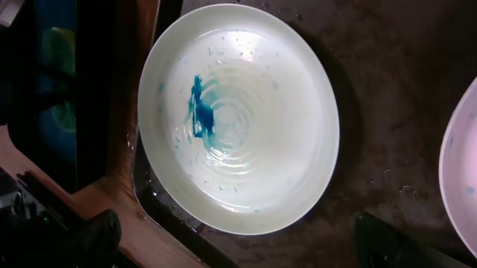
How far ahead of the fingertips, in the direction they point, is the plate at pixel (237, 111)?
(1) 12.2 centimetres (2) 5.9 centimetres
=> (1)
